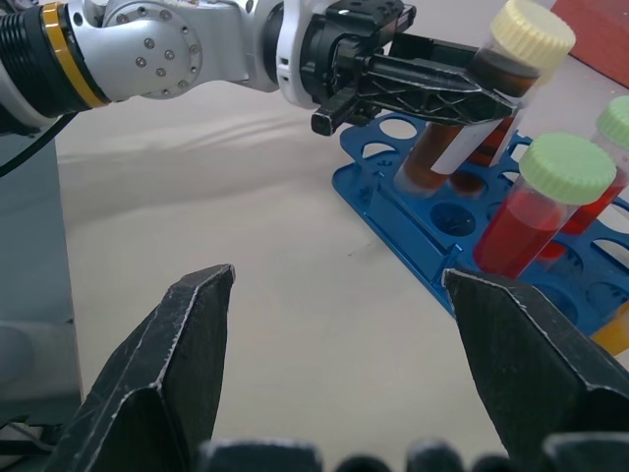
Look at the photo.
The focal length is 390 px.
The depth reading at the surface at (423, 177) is twenty-four centimetres.
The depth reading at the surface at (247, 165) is thirty-one centimetres.
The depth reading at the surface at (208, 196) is twenty-nine centimetres.
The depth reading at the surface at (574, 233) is twenty-three centimetres.
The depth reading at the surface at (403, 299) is twenty-five centimetres.
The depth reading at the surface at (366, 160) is twenty-seven centimetres.
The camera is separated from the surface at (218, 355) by nine centimetres.
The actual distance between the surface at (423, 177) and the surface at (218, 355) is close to eighteen centimetres.
